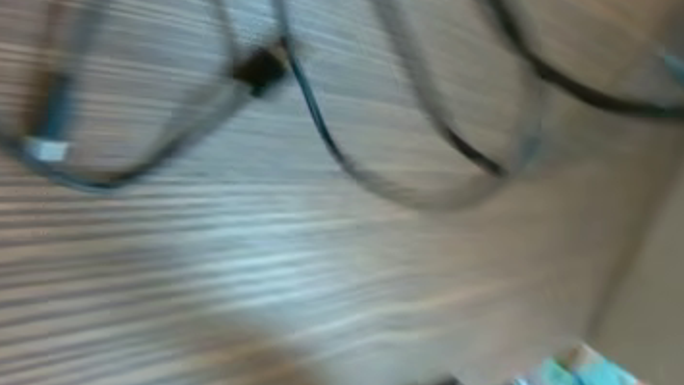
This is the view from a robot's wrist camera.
At what distance from the camera does pixel <6, 25> appear (centimetres)? Round it. Say it as you would aloud.
nineteen centimetres

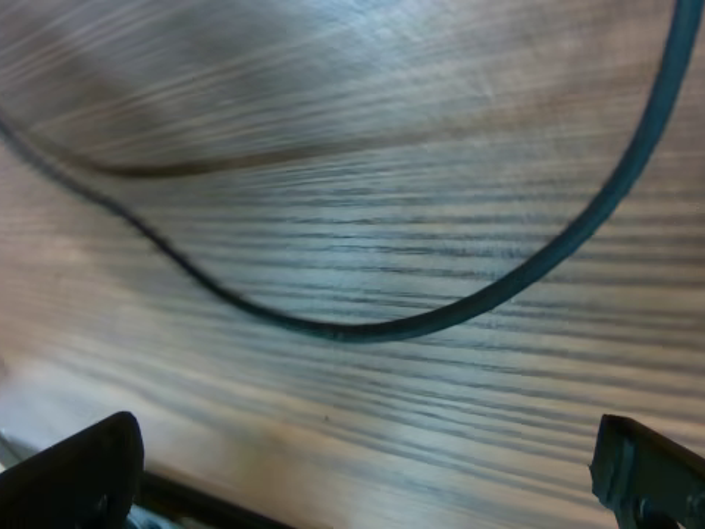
At what distance from the camera does pixel <215, 215> appear (centimetres)? Round it. Say it as you would aloud.
seventeen centimetres

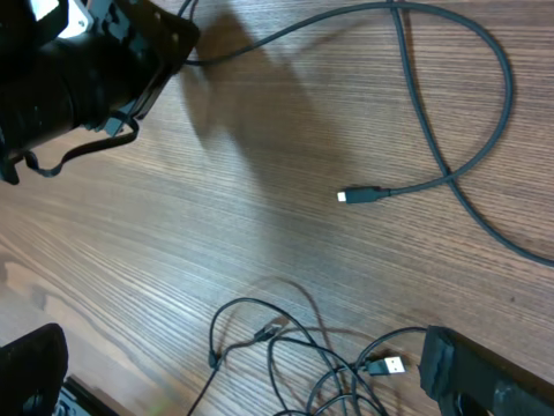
At what distance from the camera does pixel <75, 136> appear (centimetres)? Round it. Say it as you would aloud.
forty-six centimetres

